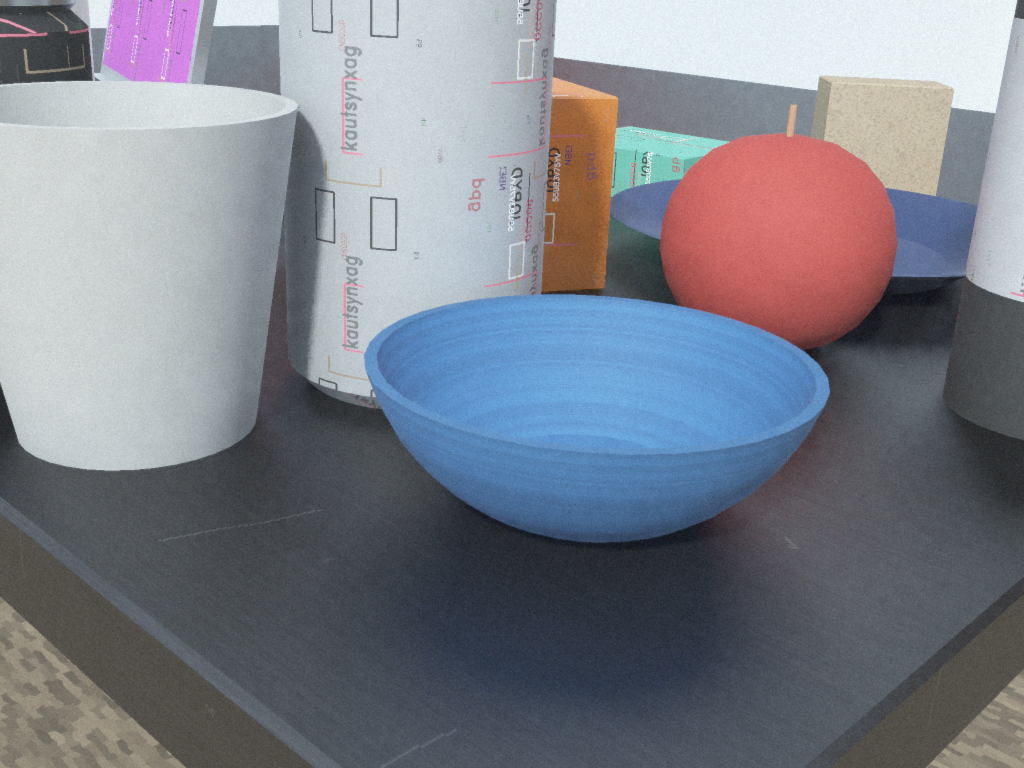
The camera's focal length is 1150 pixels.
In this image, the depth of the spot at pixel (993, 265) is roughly 33 cm.
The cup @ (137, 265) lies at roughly 26 cm from the camera.
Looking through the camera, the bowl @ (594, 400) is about 32 cm away.
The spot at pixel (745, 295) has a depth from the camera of 36 cm.
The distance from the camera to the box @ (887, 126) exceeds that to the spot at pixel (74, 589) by 37 cm.
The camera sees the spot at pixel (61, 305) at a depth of 27 cm.
